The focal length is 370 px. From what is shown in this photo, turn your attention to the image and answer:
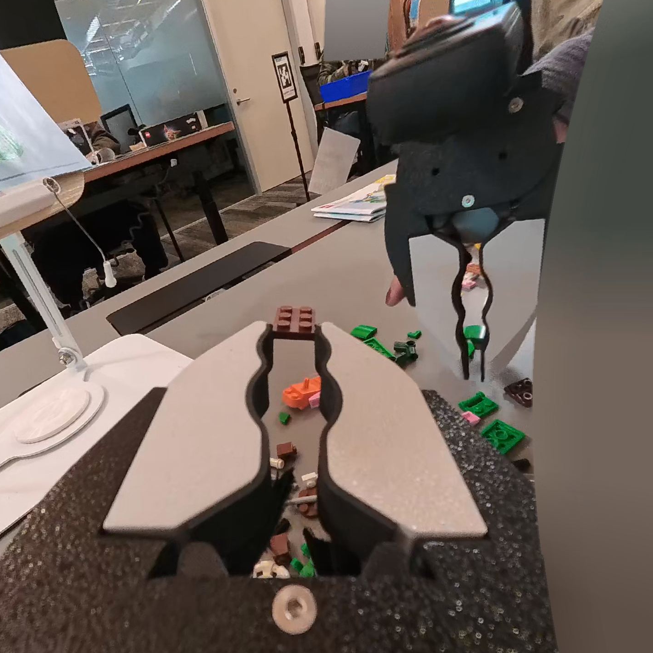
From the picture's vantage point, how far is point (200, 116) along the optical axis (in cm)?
181.8

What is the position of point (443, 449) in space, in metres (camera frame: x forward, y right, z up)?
(0.079, 0.024, -0.027)

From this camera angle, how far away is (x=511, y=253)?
0.20m

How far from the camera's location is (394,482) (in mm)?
71

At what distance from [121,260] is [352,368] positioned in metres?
3.40

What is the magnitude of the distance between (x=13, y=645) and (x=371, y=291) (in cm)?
35.4

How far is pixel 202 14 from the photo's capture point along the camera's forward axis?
343.3 cm

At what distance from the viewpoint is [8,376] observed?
0.38 metres

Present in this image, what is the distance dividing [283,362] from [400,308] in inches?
4.59

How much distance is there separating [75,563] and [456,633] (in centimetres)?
5.6

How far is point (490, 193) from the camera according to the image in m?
0.20

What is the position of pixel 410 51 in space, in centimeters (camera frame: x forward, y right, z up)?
(12.7, 2.5, 8.6)

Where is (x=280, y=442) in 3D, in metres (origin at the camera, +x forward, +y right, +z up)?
(0.233, -0.031, -0.076)

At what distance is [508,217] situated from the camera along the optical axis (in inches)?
8.03

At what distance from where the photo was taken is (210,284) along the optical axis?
0.48m

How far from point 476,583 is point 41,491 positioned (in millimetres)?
286

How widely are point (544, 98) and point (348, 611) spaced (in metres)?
0.21

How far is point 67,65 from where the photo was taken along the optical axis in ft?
4.04
